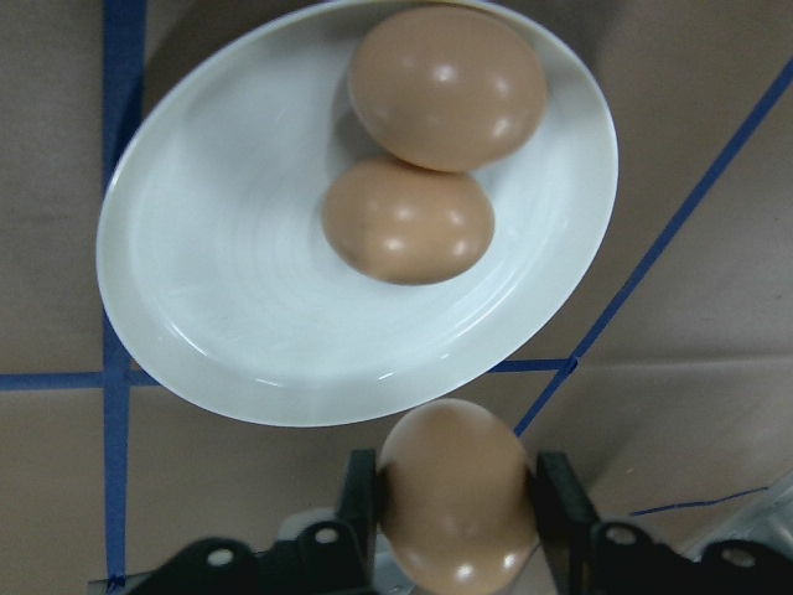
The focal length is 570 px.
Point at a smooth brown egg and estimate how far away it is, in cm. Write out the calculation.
Pixel: (405, 223)
Opposite edges: (324, 204), (489, 241)
Apparent size = √((489 − 324)² + (241 − 204)²) = 169 px
True size ≈ 5.4 cm
Depth = focal length × true size / apparent size = 570 × 5.4 / 169 = 18.2 cm
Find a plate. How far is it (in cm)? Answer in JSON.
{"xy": [229, 298], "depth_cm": 21.4}
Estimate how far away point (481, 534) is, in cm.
13.2
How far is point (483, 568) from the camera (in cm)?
13.1
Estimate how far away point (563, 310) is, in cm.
29.5
